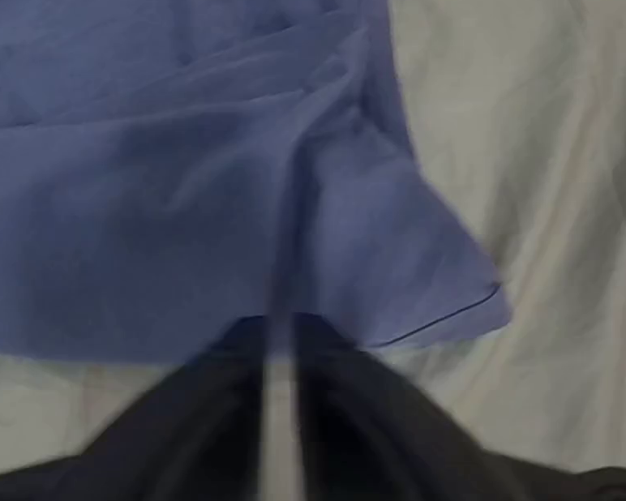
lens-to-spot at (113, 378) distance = 6.9 inches
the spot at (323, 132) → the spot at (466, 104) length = 2.7 inches
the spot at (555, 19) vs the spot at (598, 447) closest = The spot at (598, 447)
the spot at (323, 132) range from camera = 7.7 inches
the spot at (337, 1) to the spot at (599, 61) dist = 5.6 inches
